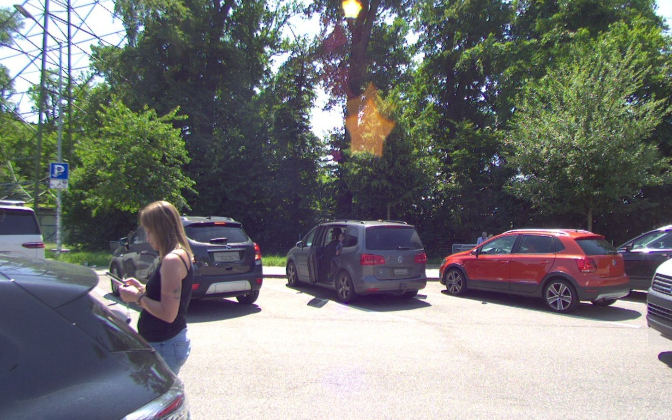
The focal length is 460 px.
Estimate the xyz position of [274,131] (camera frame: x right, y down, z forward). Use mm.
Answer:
(-3700, -4578, 28007)

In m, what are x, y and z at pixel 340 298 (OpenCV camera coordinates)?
(0.10, 1.76, 9.36)

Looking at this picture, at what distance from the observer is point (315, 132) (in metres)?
26.6

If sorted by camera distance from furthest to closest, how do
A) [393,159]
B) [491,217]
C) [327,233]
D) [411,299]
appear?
[491,217] → [393,159] → [327,233] → [411,299]

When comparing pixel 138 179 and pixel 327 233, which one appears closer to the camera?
pixel 327 233

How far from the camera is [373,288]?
867 cm

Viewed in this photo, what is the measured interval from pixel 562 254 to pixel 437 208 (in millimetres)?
16624

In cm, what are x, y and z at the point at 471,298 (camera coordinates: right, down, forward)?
(282, 179, 951)

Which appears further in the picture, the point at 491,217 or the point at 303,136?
the point at 303,136

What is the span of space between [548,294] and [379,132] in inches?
442

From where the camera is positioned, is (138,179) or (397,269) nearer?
(397,269)

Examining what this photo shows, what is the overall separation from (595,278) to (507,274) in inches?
65.6

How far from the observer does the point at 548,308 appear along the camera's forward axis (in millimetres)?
8520

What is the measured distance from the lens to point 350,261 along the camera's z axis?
30.1 feet

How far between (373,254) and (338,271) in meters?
1.09

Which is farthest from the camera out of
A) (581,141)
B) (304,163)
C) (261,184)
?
(304,163)

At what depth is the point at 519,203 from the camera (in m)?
25.4

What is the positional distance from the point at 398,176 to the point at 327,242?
866 cm

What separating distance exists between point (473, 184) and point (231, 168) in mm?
13630

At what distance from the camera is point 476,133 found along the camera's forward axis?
82.4 ft

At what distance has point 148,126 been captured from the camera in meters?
18.3

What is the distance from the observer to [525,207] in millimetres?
24217

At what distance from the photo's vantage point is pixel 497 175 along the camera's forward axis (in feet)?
79.9
